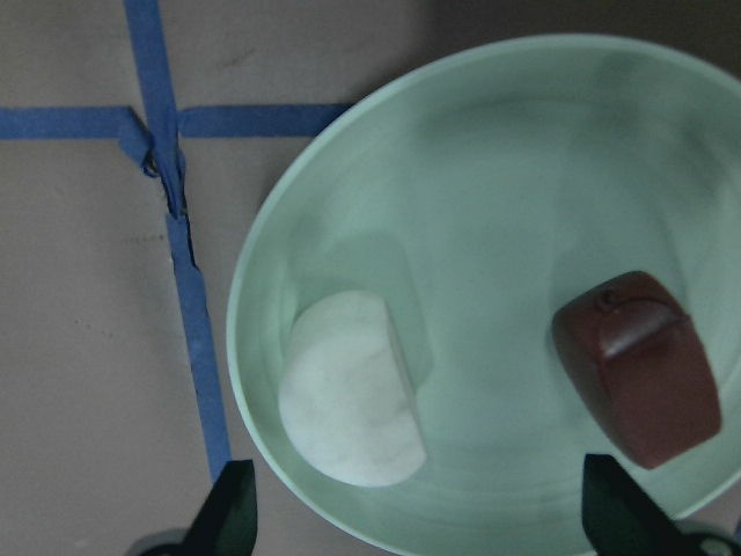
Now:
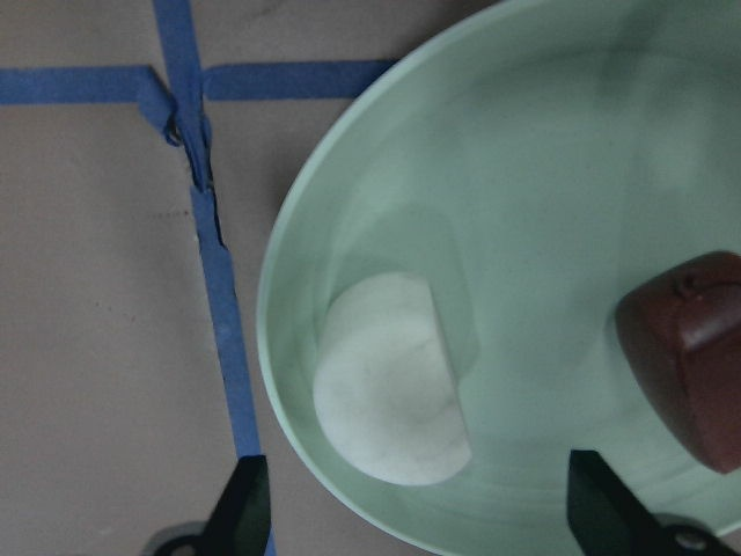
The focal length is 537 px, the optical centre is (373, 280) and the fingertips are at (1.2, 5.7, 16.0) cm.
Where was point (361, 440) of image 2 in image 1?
[323, 445]
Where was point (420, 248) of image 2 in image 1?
[376, 268]
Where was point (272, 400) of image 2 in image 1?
[242, 410]
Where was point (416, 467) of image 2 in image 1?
[373, 468]
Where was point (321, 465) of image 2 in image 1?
[286, 469]
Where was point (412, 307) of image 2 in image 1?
[368, 321]
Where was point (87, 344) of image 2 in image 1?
[66, 360]
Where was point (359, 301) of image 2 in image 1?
[321, 317]
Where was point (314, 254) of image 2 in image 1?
[279, 275]
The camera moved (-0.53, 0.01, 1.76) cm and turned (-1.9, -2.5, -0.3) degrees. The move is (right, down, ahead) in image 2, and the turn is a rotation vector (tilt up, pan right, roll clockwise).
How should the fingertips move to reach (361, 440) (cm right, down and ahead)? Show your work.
Match in image 1: (323, 445)
Lens distortion: small
Corrected for the turn = (323, 445) rotated by (1.9, 2.5, 0.3) degrees = (346, 425)
Shift in x = 346 − 361 = -15 px
Pixels from centre = 346 − 373 = -27 px
Depth = (focal length × move right − pixels from centre × move ahead) ÷ shift = (537 × (-0.53) − (-27) × 1.76) ÷ (-15) = (-284.61 − (-47.52)) ÷ (-15) = -237.09 ÷ (-15) = 15.8 cm
Right of the camera = (x − centre x) × depth ÷ focal length = (361 − 373) × 15.8 ÷ 537 = -0.4 cm
Down from the camera = (y − centre y) × depth ÷ focal length = (440 − 280) × 15.8 ÷ 537 = 4.7 cm
Offset = (right, down, depth) − fingertips = (-0.4, 4.7, 15.8) − (1.2, 5.7, 16.0) = (-1.6, -1.0, -0.2) cm
Is that point where the fingertips would close? maybe
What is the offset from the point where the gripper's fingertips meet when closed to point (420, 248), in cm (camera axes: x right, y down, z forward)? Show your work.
Match in image 1: (376, 268)
Lens distortion: small
Corrected for the turn = (376, 268) rotated by (1.9, 2.5, 0.3) degrees = (400, 250)
Shift in x = 400 − 420 = -20 px
Pixels from centre = 400 − 373 = 27 px
Depth = (focal length × move right − pixels from centre × move ahead) ÷ shift = (537 × (-0.53) − 27 × 1.76) ÷ (-20) = (-284.61 − 47.52) ÷ (-20) = -332.13 ÷ (-20) = 16.6 cm
Right of the camera = (x − centre x) × depth ÷ focal length = (420 − 373) × 16.6 ÷ 537 = 1.5 cm
Down from the camera = (y − centre y) × depth ÷ focal length = (248 − 280) × 16.6 ÷ 537 = -1.0 cm
Offset = (right, down, depth) − fingertips = (1.5, -1.0, 16.6) − (1.2, 5.7, 16.0) = (0.3, -6.7, 0.6) cm
Is that point where the fingertips would close? no
